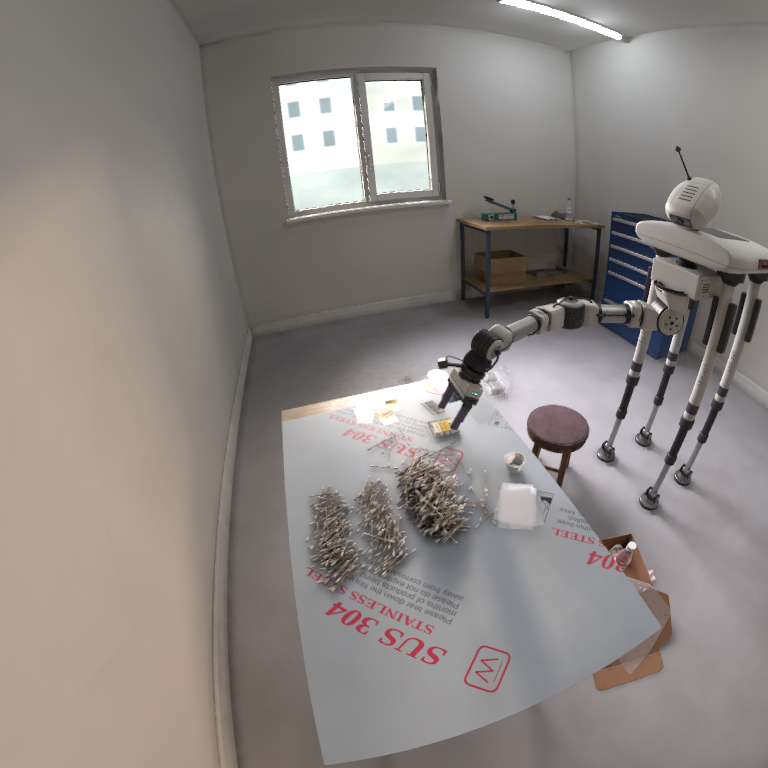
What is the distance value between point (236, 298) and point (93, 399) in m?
2.228

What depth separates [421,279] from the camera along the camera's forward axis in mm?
3247

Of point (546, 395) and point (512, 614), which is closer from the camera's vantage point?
point (512, 614)

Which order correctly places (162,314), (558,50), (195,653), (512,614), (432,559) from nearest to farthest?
(512,614) < (432,559) < (195,653) < (162,314) < (558,50)

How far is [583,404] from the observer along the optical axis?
6.268ft

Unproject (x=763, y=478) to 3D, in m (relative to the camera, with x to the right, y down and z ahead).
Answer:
(2.001, 0.498, 1.170)

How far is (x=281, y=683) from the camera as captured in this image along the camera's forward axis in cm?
86.7

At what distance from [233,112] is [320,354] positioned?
205.2cm

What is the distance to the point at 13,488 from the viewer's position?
0.371m

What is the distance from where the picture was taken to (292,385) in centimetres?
237.1

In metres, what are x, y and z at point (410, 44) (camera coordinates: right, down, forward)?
(0.215, -2.755, 2.110)

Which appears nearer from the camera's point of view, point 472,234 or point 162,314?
point 162,314

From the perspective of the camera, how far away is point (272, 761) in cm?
63.4

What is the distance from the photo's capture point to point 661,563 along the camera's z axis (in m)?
1.026

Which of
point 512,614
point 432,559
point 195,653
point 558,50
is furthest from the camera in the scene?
point 558,50

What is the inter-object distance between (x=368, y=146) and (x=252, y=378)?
2.056 m

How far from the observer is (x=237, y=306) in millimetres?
2735

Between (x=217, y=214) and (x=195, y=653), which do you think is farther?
(x=217, y=214)

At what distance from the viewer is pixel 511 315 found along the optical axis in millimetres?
3024

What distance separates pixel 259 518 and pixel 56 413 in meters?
1.073

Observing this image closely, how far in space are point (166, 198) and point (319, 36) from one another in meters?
2.019

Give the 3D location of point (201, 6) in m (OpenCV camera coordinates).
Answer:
(-1.102, -2.280, 1.192)

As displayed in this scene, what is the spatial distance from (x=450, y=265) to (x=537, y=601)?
307.4cm
